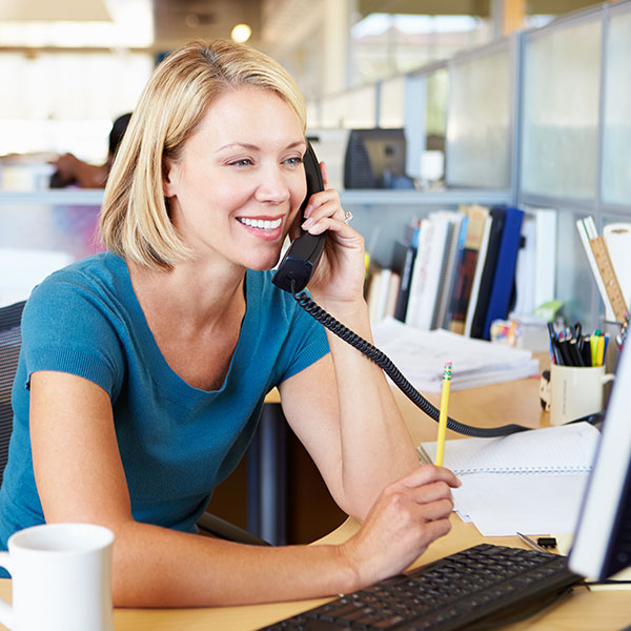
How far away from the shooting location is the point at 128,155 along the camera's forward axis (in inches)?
45.0

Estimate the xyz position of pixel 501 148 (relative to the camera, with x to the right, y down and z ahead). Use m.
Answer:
(0.53, -0.48, 2.52)

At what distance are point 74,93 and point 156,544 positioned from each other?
52.4 feet

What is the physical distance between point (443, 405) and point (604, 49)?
1.07 metres

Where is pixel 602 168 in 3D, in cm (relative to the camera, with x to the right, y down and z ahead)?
(59, -30, 181)

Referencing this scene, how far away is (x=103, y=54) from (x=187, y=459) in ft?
53.2

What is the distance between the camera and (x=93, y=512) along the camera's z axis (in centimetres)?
81

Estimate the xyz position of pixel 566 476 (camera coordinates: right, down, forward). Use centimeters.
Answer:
(32, 21, 112)

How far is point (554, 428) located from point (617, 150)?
702 mm

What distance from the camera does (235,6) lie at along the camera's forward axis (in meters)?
12.0

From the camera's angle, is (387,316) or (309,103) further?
(309,103)

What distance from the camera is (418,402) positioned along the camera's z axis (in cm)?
129

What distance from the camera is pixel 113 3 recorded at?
33.9 ft

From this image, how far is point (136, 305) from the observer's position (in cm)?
109

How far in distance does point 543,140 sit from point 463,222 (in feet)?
0.95

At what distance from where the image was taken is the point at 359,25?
28.5ft

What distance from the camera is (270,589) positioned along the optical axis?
78 centimetres

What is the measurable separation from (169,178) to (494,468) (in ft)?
1.86

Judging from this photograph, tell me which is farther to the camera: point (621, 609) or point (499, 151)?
point (499, 151)

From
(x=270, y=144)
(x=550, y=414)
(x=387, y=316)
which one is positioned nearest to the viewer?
(x=270, y=144)

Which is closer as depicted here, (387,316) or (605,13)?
(605,13)

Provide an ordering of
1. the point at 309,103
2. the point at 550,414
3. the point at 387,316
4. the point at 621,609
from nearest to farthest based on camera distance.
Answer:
the point at 621,609, the point at 550,414, the point at 387,316, the point at 309,103

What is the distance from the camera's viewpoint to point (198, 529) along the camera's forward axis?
1.33 m
